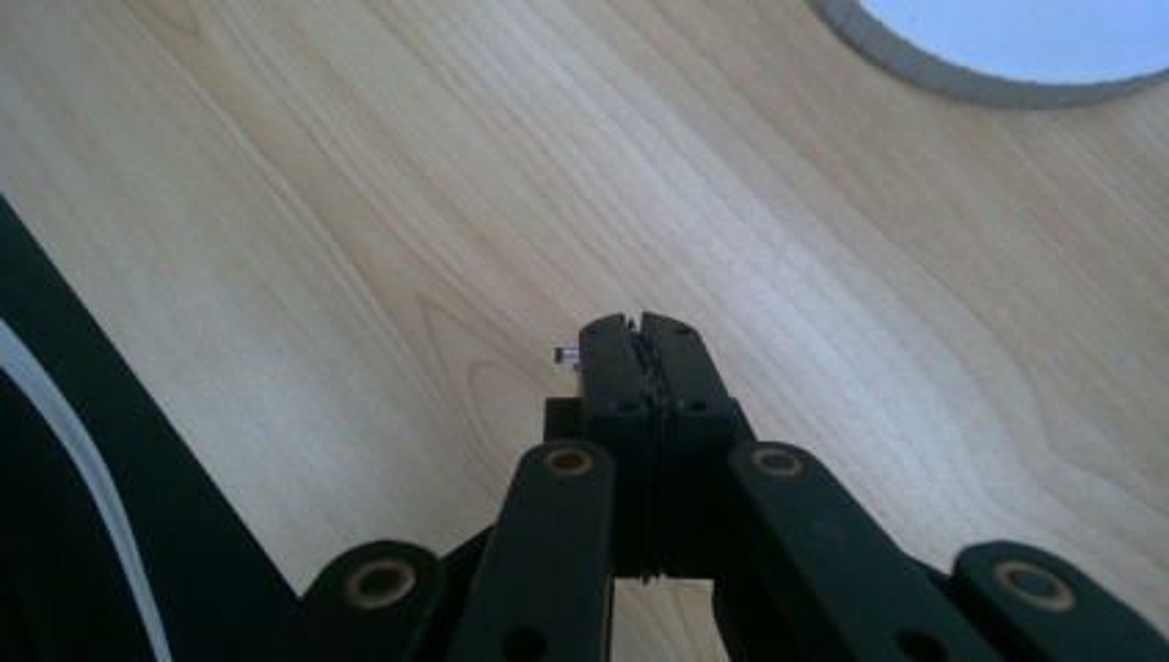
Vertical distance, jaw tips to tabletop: 92 millimeters
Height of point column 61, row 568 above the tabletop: 0 millimeters
